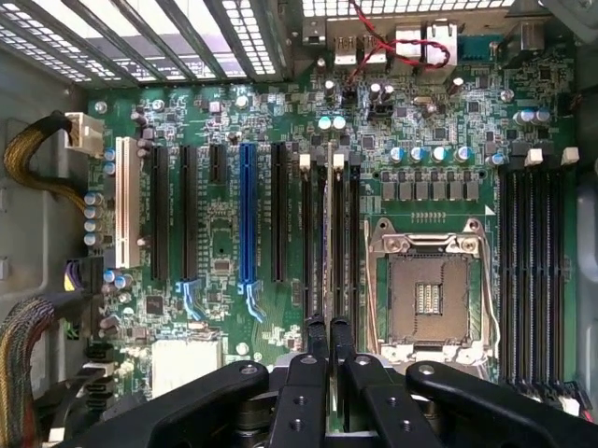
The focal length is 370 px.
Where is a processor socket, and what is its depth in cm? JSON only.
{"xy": [431, 295], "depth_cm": 23.5}
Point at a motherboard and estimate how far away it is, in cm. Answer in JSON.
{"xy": [234, 121], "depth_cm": 24.8}
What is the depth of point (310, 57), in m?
0.241
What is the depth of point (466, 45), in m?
0.225
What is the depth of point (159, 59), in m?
0.216
